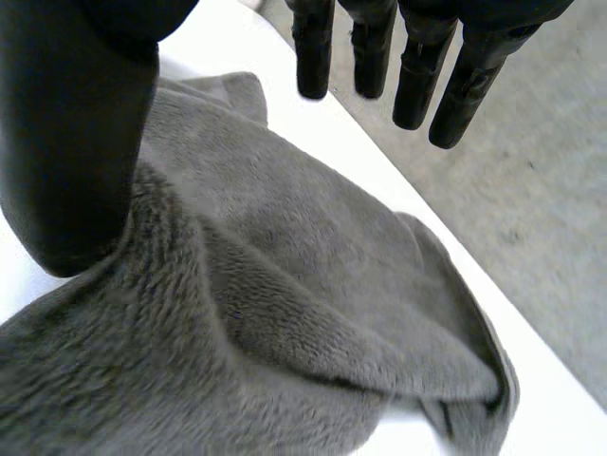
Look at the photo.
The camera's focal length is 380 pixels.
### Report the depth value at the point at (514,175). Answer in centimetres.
61.1 centimetres

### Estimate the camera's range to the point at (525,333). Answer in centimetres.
57.5 centimetres

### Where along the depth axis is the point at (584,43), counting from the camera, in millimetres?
546 millimetres

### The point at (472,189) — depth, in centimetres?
65.3 centimetres

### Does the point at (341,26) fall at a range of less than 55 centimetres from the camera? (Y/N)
N

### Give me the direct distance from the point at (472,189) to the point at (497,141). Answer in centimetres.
8.9 centimetres

